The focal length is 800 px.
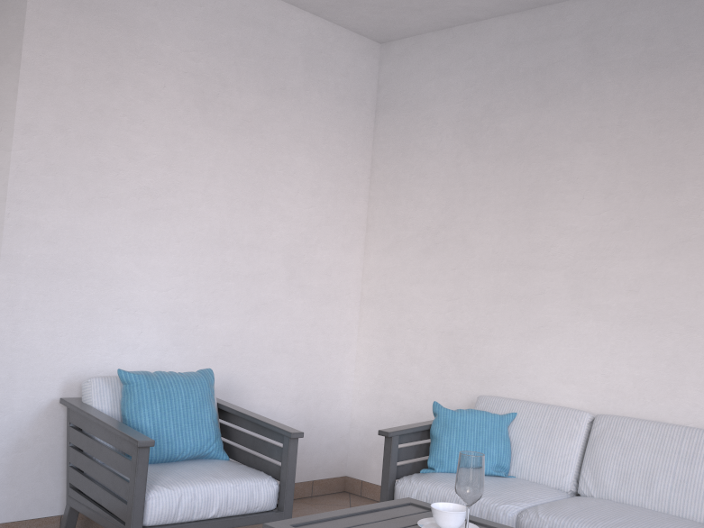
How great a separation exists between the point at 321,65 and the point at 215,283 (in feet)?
4.97

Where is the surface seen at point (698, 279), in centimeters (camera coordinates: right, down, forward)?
(159, 7, 367)

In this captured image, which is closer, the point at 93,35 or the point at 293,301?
the point at 93,35

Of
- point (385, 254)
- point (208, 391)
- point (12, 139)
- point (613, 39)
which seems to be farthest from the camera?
point (385, 254)

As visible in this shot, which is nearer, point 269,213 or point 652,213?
point 652,213

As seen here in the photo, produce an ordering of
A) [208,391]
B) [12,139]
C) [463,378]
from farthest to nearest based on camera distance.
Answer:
[463,378] > [208,391] > [12,139]

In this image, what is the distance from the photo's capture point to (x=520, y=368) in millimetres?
4271

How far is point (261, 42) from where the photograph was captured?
4.52 metres

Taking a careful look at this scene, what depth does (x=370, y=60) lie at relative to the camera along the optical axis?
203 inches

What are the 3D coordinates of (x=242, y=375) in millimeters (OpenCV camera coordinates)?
(-609, 622, 4471)

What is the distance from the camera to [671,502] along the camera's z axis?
11.0 ft

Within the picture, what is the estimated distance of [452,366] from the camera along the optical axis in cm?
459

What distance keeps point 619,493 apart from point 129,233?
8.49ft

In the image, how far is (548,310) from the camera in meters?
4.19

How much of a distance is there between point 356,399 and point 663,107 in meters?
2.51

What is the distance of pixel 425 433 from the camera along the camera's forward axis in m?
4.02

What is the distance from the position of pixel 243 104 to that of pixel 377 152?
1062 millimetres

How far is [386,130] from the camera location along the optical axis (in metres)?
5.12

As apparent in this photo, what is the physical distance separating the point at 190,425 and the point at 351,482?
1717 millimetres

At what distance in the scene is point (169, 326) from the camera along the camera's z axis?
13.5 ft

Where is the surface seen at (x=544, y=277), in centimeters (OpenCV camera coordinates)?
(102, 7, 423)

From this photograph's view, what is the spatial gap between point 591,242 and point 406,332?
1.30m
